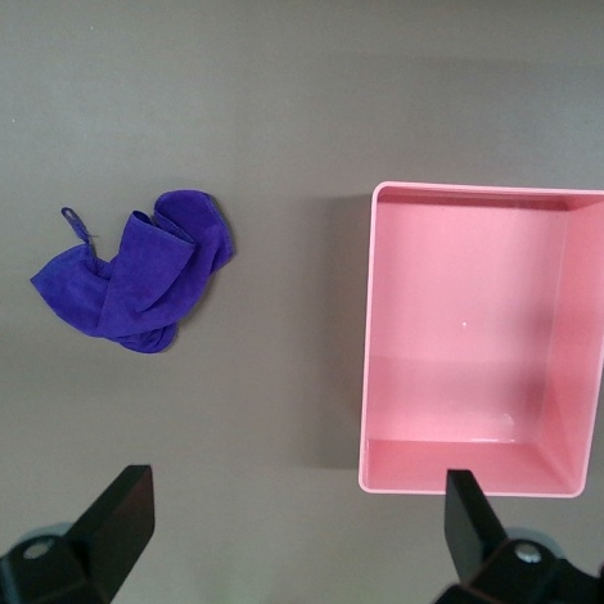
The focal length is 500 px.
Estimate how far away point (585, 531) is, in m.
0.649
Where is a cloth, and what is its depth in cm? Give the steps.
Position in the image: (130, 301)
Opposite edges: (79, 329), (177, 191)
Span in pixels = sqrt((177 - 79)**2 + (329 - 191)**2) = 169 px
Real span ~ 19.4 cm
Distance = focal length * real span / span in pixels = 500 * 19.4 / 169 = 57.4 cm
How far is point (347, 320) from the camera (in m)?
0.587
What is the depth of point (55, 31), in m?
0.523
